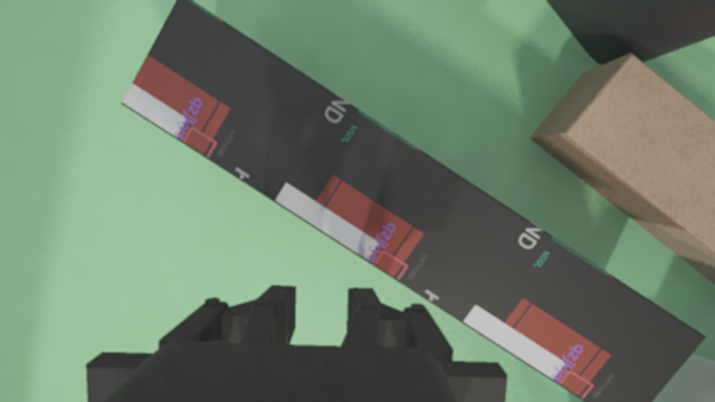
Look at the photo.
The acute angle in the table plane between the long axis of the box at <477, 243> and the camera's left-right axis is 33°.
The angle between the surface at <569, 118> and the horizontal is 89°.
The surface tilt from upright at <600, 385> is 90°.
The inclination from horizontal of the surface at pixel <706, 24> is 90°.
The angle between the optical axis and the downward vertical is 7°.
